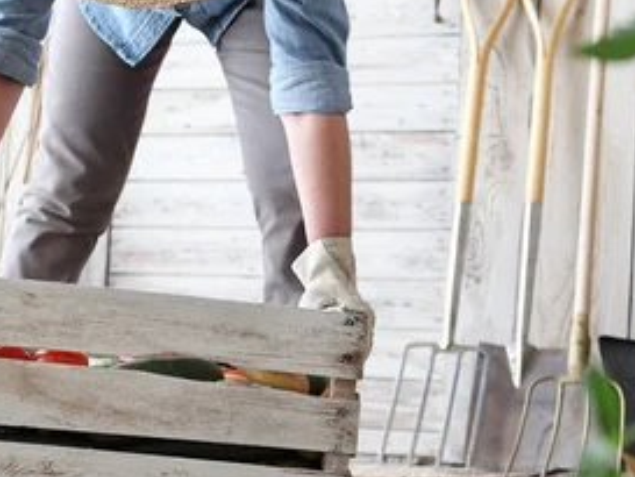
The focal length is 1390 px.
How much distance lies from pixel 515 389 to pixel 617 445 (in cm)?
266

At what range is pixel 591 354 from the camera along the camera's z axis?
3.36 m

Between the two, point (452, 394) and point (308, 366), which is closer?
point (308, 366)

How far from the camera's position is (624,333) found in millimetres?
3334

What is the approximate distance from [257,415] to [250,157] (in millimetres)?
613

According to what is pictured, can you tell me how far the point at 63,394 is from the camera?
166 cm

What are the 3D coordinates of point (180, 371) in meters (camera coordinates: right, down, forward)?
(-0.17, 0.16, 1.70)

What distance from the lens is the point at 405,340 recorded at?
3.57 m

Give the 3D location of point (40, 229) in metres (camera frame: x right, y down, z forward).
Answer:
(-0.45, -0.01, 2.25)

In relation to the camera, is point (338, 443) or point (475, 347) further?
point (475, 347)

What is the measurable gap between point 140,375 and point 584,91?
206cm

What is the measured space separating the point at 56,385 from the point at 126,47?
726 millimetres

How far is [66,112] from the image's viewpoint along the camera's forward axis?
2.27 metres

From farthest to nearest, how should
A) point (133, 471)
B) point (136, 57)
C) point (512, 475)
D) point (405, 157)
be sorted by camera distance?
point (405, 157)
point (512, 475)
point (136, 57)
point (133, 471)

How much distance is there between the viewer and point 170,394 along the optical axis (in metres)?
1.67

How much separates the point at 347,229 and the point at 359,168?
5.69 feet

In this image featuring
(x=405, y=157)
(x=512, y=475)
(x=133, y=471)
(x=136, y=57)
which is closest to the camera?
(x=133, y=471)

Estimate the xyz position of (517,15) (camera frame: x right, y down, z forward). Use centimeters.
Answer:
(50, -56, 353)

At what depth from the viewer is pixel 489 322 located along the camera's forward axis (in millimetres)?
3473

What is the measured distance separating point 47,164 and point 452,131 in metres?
1.54

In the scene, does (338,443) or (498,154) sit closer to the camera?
(338,443)

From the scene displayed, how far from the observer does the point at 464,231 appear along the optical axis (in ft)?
11.0

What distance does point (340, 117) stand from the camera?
6.43ft
